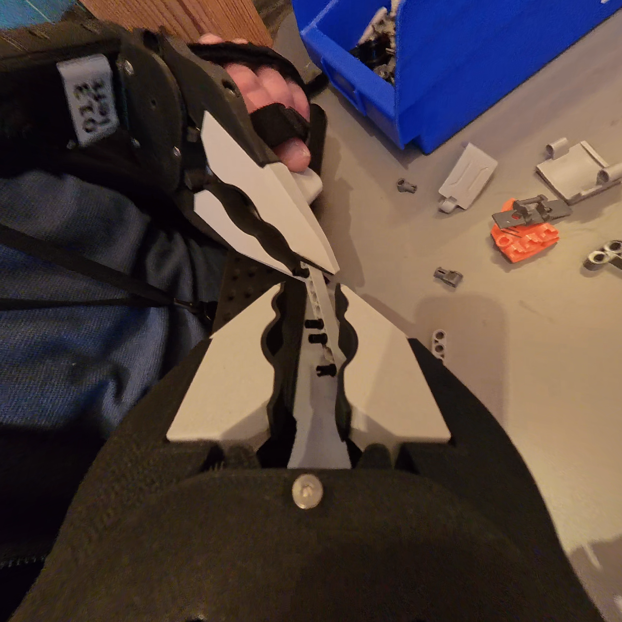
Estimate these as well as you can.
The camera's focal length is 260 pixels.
How far into the scene is the table at column 471, row 370, counting from the camera? Answer: 0.151 m
What is the depth value of the sleeve at column 84, row 319? Answer: 0.223 m
Need depth of the beam at column 319, row 303 from the camera. Answer: 0.141 m
